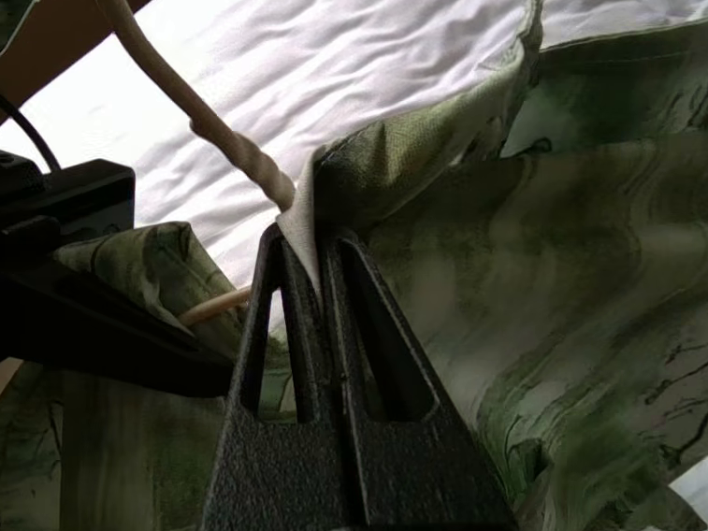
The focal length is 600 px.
**Question:** The spot at 75,14 to the spot at 376,144, how far in m? Reply in plain English.
**Answer:** ~1.688 m

**Question:** Estimate depth: the spot at 75,14. In m, please. Reply in plain English.
**Answer:** Maybe 1.510 m.

**Question:** How far is the spot at 41,218 from the spot at 144,465 in m? Reply in plain English.
**Answer:** The distance is about 0.078 m.

**Question:** How far does the spot at 376,144 lie from the point of view of this shot in m? Reply in plain English.
**Answer:** 0.144 m, roughly.

**Question:** camera to the spot at 41,218 distance pls
In m, please. Reply in plain English.
**Answer:** It's 0.167 m away.

